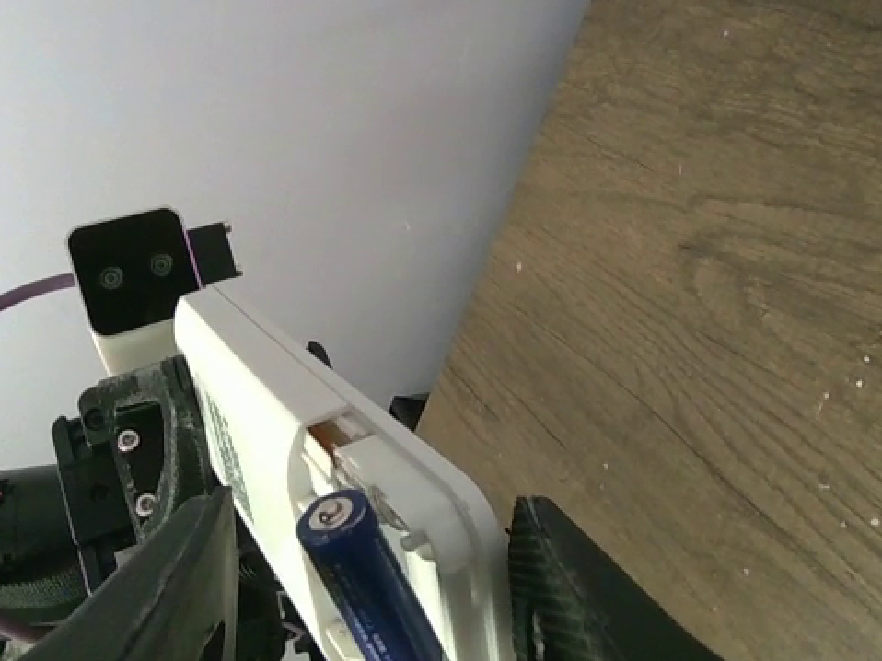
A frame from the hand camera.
how far from the purple-blue battery seen at (337, 529) are the gripper tips right now
Answer:
0.9 centimetres.
